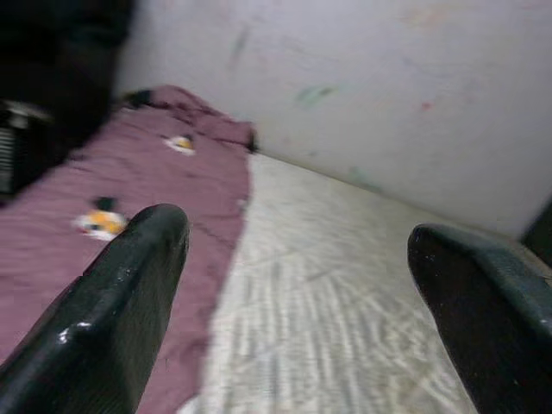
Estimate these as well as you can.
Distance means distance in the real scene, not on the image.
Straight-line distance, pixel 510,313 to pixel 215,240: 28.0 in.
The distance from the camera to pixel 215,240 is 29.5 in.
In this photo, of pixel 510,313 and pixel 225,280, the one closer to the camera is pixel 510,313.
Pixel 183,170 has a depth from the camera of 37.1 in.
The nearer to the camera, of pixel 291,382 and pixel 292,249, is pixel 291,382.
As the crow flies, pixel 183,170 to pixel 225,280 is 15.5 in.
